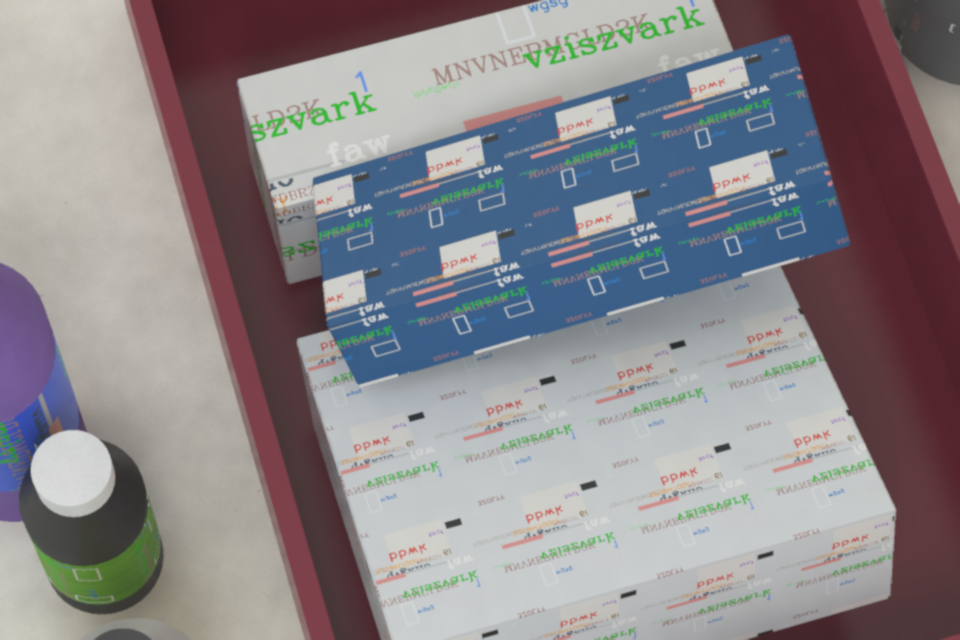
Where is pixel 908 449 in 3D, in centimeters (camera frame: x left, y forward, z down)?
(-17.9, 118.8, 5.4)

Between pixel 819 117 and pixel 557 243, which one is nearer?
pixel 557 243

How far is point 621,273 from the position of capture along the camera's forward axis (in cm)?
109.3

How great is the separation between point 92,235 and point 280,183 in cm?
11.3

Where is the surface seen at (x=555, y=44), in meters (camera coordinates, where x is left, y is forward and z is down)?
(-0.031, 1.181, -0.114)

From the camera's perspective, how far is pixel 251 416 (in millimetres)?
1114

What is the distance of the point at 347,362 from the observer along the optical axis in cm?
111.2

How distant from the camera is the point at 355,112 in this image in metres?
1.167

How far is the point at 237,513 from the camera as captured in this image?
1177 mm

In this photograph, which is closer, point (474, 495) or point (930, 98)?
point (474, 495)

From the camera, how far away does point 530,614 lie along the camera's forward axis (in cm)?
105.1

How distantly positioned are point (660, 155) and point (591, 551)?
0.158 metres

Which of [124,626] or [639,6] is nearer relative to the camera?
[124,626]

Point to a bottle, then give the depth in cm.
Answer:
[91,523], 107.7 cm

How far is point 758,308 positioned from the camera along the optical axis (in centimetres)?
113.4

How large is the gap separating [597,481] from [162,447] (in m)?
0.204

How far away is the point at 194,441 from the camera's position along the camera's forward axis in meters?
1.189

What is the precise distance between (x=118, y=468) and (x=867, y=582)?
0.292 metres
